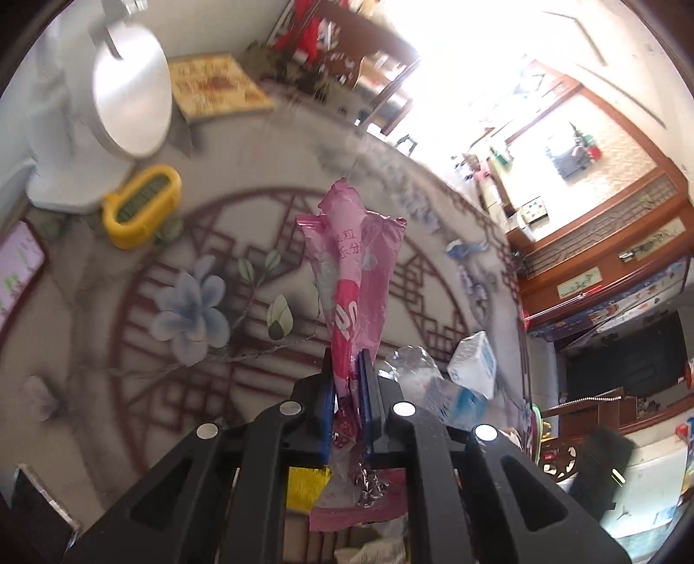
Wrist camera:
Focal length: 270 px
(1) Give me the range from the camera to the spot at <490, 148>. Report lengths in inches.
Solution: Close to 117.3 in.
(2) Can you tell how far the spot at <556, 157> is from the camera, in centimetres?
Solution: About 214.6 cm from the camera.
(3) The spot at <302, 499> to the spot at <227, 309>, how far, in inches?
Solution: Close to 6.3 in.
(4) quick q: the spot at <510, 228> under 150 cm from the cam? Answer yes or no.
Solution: No
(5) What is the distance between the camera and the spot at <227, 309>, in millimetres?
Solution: I'd say 212 mm.
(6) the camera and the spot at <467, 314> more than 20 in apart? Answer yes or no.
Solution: No
